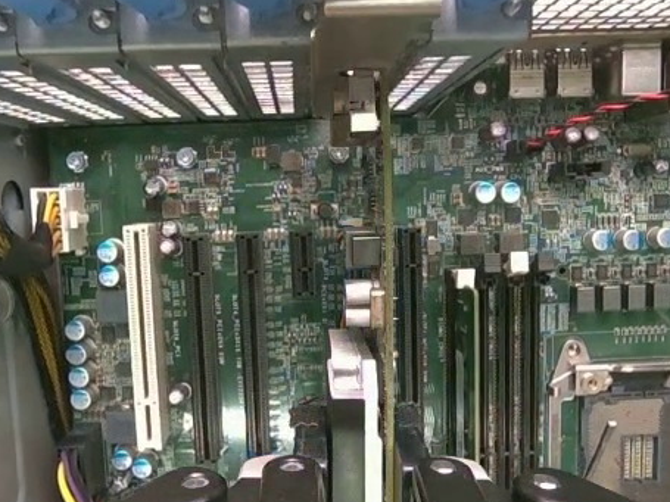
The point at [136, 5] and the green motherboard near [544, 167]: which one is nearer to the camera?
The point at [136, 5].
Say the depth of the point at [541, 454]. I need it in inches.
9.4 in.
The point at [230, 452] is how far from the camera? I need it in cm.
23.2 cm.
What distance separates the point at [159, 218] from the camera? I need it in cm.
22.2 cm.
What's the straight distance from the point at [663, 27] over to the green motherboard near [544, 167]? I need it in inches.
2.4 in.
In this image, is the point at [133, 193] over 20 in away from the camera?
No.
